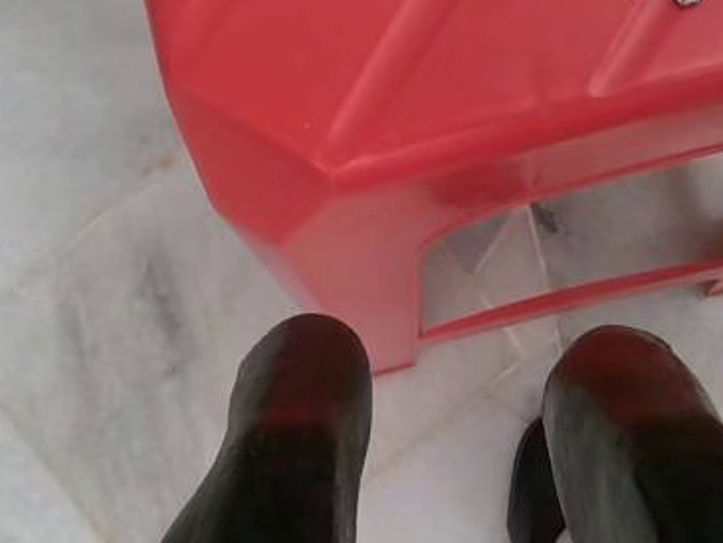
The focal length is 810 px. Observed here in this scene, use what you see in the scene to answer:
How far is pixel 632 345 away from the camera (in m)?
0.110

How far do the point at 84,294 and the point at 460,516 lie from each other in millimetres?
357

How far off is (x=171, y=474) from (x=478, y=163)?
52.6 cm

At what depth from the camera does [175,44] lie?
7.98 inches

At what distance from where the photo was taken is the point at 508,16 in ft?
0.620

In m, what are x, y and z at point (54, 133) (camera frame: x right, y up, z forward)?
(-0.257, 0.115, 0.695)

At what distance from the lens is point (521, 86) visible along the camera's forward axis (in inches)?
7.36

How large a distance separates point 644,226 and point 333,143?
0.483 metres

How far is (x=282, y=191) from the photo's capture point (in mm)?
200

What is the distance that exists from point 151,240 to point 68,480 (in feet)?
0.688

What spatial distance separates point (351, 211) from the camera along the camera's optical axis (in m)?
0.205

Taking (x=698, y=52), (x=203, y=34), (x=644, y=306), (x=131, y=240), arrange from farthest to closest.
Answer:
1. (x=131, y=240)
2. (x=644, y=306)
3. (x=203, y=34)
4. (x=698, y=52)

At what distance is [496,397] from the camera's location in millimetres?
613

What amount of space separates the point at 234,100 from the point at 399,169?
0.144ft

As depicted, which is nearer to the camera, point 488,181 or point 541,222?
point 488,181

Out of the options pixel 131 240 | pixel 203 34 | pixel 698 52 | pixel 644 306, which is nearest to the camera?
pixel 698 52

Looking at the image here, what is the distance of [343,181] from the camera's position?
0.193m

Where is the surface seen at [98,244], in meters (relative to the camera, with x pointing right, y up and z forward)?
(-0.217, 0.021, 0.677)

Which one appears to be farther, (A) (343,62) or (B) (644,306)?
(B) (644,306)

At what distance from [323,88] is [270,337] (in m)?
0.088

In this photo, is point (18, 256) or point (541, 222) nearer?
point (541, 222)

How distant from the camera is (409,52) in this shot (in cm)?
19.2

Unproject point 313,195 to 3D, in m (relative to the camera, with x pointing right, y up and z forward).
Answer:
(-0.011, 0.018, 0.197)
